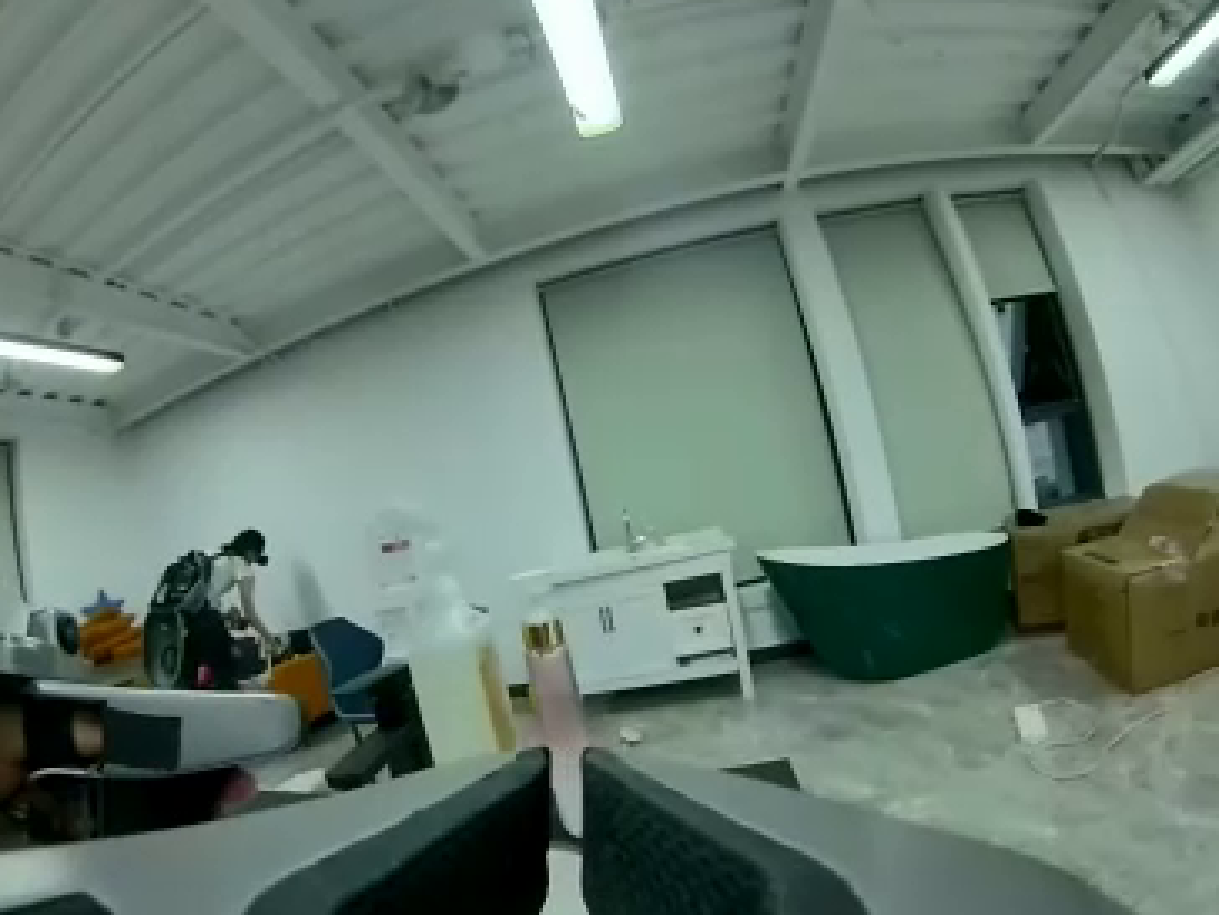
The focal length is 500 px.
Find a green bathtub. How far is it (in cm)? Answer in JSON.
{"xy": [969, 598], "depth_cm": 190.7}
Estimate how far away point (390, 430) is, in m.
3.199
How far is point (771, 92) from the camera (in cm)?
201.4
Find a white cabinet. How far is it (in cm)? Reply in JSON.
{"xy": [644, 618], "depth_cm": 239.6}
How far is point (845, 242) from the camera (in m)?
2.666
